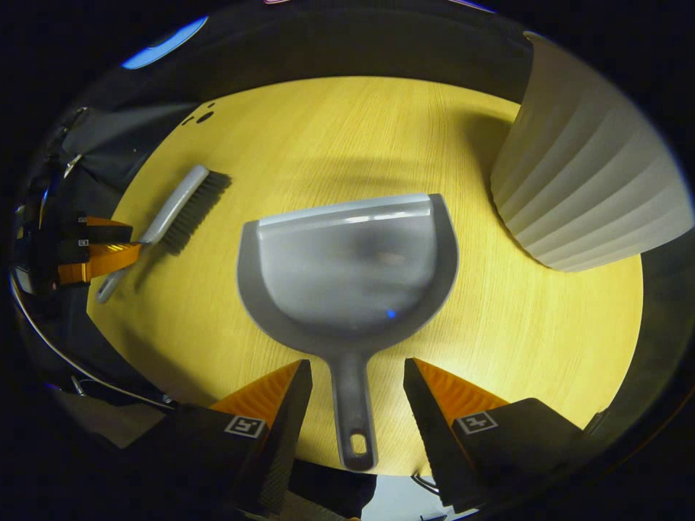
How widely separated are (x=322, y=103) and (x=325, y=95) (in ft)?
0.090

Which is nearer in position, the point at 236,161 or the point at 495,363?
the point at 495,363

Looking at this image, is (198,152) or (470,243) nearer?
(470,243)

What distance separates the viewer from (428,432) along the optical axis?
7.7 cm

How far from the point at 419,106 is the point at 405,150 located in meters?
0.117

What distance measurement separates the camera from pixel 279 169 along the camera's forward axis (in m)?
0.249

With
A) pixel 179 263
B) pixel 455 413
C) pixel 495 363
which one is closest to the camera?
pixel 455 413

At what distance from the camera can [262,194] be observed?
24.2cm

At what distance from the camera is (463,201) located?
0.708 feet

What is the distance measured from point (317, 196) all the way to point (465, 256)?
0.540 ft

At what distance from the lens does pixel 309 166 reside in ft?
0.813

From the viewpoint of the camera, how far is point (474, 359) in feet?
0.566

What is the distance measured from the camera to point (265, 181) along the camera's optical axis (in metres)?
0.246

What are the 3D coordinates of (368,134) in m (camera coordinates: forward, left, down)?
(0.253, -0.025, -0.180)

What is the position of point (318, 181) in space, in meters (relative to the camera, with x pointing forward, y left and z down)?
(0.241, 0.032, -0.099)

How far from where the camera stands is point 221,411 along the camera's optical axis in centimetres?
7.2

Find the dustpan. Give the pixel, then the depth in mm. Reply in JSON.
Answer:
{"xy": [350, 268], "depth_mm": 200}

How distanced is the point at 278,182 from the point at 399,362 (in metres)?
0.246
